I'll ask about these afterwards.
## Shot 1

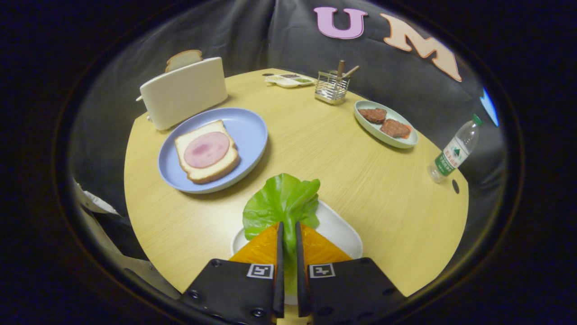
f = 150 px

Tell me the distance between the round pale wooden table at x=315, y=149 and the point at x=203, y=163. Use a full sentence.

In the real scene, the round pale wooden table at x=315, y=149 and the point at x=203, y=163 are separated by 7.7 inches, point to point.

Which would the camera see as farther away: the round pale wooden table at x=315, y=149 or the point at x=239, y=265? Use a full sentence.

Between the round pale wooden table at x=315, y=149 and the point at x=239, y=265, the object deeper in the scene is the round pale wooden table at x=315, y=149.

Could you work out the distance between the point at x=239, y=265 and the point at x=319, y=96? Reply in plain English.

Straight-line distance, the point at x=239, y=265 to the point at x=319, y=96: 17.7 inches.

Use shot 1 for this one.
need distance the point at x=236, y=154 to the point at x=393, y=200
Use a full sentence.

The vector from the point at x=236, y=154 to the point at x=393, y=200 has a length of 10.8 inches.

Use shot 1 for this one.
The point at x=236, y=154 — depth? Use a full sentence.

Measured from the camera, the point at x=236, y=154 is 8.3 inches away.

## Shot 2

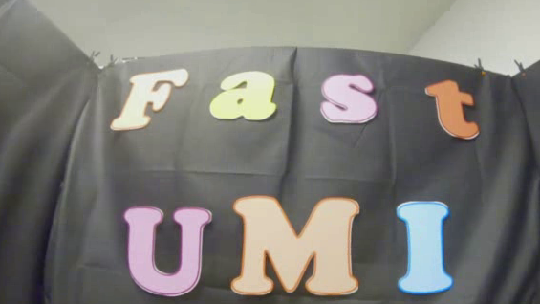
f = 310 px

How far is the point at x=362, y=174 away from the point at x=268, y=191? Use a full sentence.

The point at x=362, y=174 and the point at x=268, y=191 are 11.0 inches apart.

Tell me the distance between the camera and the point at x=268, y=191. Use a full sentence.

Along the camera's viewing axis, the point at x=268, y=191 is 35.2 inches out.

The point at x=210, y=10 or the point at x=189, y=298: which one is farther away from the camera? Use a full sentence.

Comparing how far the point at x=210, y=10 and the point at x=189, y=298 are from the camera, the farther is the point at x=210, y=10.

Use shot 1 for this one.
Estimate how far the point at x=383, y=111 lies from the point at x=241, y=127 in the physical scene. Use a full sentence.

The distance from the point at x=241, y=127 to the point at x=383, y=111 is 16.0 inches.

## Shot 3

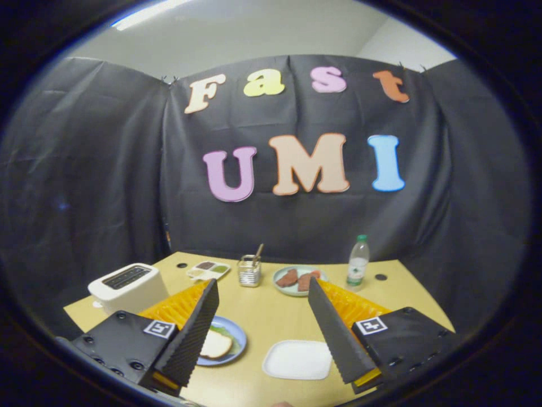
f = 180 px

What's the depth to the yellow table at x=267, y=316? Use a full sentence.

From the lens, the yellow table at x=267, y=316 is about 16.8 inches away.

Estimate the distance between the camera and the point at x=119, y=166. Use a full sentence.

In this image, the depth of the point at x=119, y=166 is roughly 29.0 inches.

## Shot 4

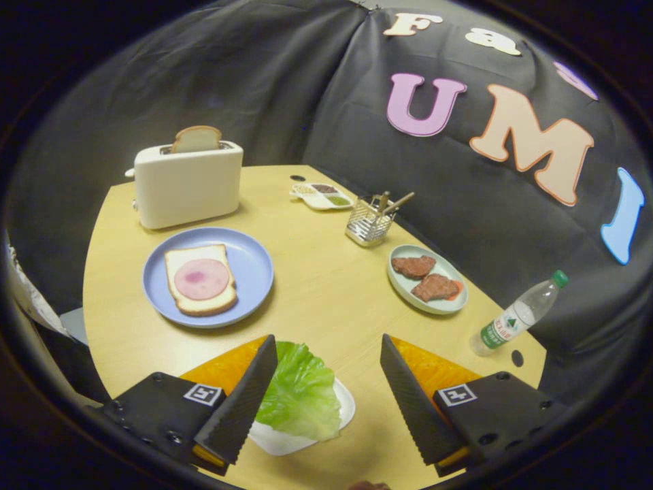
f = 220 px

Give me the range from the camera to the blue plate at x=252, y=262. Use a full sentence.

The camera sees the blue plate at x=252, y=262 at a depth of 13.9 inches.

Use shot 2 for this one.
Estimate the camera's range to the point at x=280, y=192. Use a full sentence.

Along the camera's viewing axis, the point at x=280, y=192 is 35.0 inches out.

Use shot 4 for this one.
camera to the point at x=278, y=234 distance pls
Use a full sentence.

The point at x=278, y=234 sits 18.1 inches from the camera.

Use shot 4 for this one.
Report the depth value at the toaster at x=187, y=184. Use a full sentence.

Along the camera's viewing axis, the toaster at x=187, y=184 is 13.0 inches out.

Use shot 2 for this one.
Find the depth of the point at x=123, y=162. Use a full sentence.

As far as I can tell, the point at x=123, y=162 is 40.5 inches from the camera.

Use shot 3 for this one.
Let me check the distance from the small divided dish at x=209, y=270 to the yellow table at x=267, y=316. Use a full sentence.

The 3D distance between the small divided dish at x=209, y=270 and the yellow table at x=267, y=316 comes to 14.0 inches.

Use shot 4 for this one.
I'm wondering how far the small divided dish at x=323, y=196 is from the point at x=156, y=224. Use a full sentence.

The distance of the point at x=156, y=224 from the small divided dish at x=323, y=196 is about 17.6 inches.

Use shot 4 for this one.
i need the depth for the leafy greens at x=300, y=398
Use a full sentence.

The depth of the leafy greens at x=300, y=398 is 7.5 inches.

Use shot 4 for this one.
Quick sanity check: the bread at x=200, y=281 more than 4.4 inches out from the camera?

Yep

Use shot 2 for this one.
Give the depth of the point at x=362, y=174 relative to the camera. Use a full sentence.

The z-distance from the camera to the point at x=362, y=174 is 34.6 inches.

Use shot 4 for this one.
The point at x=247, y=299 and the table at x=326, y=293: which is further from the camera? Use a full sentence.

Depth comparison of the point at x=247, y=299 and the table at x=326, y=293: the farther is the table at x=326, y=293.

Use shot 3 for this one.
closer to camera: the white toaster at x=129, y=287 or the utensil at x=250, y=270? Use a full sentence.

From the camera's viewpoint, the closer of the white toaster at x=129, y=287 and the utensil at x=250, y=270 is the white toaster.

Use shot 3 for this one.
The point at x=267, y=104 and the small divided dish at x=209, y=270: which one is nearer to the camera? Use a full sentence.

Weighing the point at x=267, y=104 against the small divided dish at x=209, y=270 for camera distance, the nearer is the small divided dish at x=209, y=270.

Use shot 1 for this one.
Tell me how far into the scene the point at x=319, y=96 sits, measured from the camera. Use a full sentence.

As far as I can tell, the point at x=319, y=96 is 14.8 inches from the camera.

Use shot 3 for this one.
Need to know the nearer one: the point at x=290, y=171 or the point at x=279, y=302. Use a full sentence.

In the depth comparison of the point at x=290, y=171 and the point at x=279, y=302, the closer one is the point at x=279, y=302.

